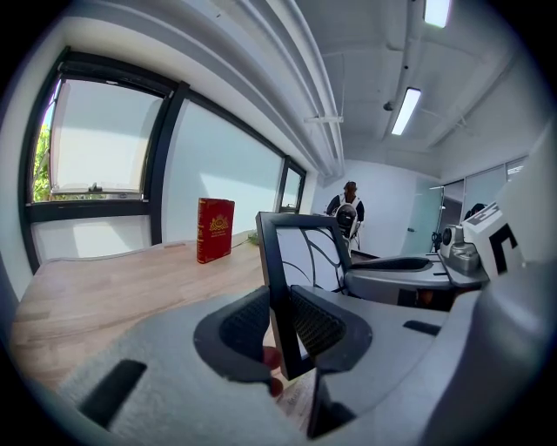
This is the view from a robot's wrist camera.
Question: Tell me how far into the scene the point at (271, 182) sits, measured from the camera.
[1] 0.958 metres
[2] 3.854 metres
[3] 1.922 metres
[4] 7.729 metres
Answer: [3]

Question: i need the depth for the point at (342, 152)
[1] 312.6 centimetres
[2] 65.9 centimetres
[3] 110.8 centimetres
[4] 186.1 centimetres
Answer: [4]

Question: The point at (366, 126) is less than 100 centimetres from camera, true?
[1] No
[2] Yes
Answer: [1]

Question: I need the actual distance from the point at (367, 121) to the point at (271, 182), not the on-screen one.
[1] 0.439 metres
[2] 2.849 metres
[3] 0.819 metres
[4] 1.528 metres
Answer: [2]

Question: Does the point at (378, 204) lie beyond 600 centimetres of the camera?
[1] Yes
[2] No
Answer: [2]

